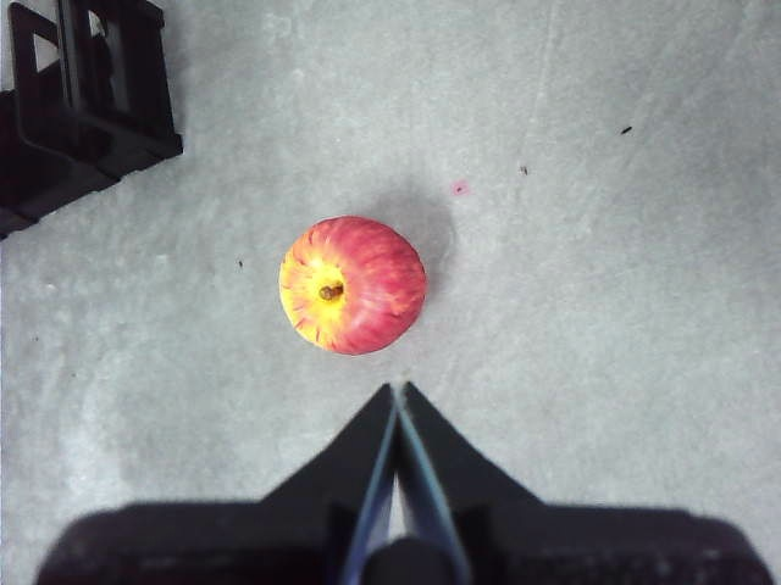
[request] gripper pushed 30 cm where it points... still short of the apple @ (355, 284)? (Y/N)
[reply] N
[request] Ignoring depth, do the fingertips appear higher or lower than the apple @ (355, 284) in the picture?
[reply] Lower
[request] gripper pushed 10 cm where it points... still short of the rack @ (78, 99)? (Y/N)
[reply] Y
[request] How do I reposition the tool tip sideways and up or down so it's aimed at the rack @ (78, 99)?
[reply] 20 cm to the left, 6 cm up
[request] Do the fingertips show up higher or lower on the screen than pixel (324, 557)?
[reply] Higher
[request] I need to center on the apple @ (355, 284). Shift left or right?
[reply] Left
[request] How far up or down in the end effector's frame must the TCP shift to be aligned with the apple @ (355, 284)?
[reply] 2 cm down
